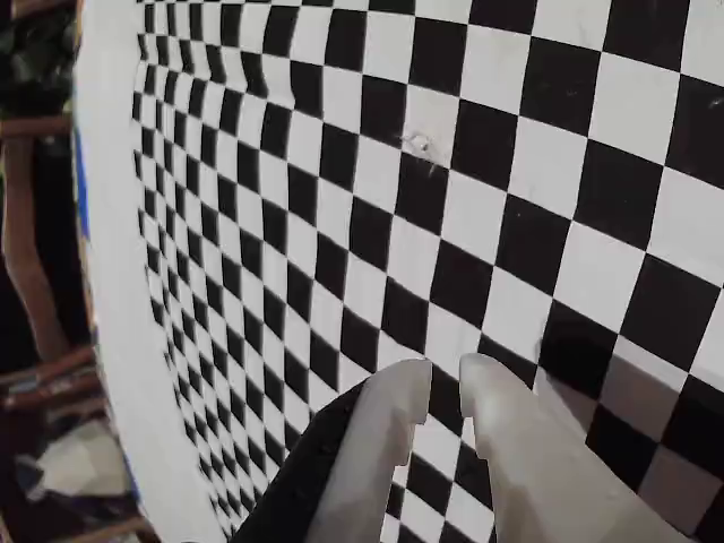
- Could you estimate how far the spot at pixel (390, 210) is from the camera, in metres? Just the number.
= 0.187
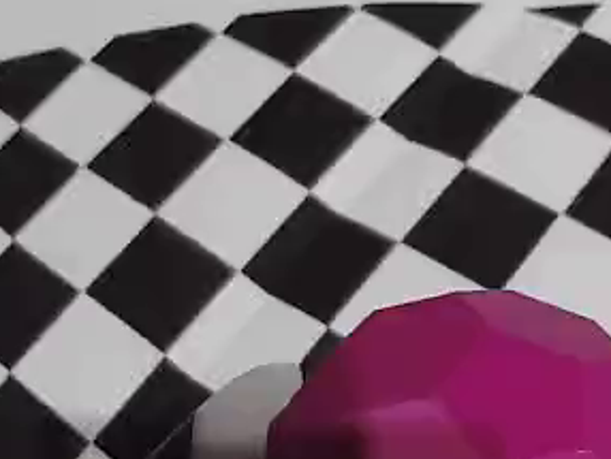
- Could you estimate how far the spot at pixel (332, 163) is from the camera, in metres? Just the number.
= 0.213
